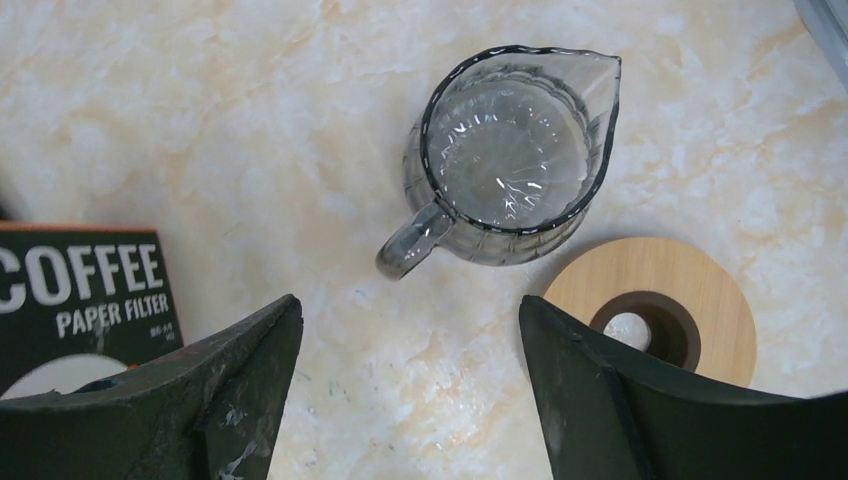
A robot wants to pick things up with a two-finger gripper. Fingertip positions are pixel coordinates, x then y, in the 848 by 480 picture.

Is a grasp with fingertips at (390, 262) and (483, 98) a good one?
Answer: No

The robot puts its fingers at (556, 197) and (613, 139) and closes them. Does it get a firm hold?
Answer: No

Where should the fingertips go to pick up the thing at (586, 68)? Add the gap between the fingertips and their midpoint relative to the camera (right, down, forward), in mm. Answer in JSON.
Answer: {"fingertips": [[407, 169], [600, 198]], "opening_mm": 89, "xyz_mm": [36, -27, 200]}

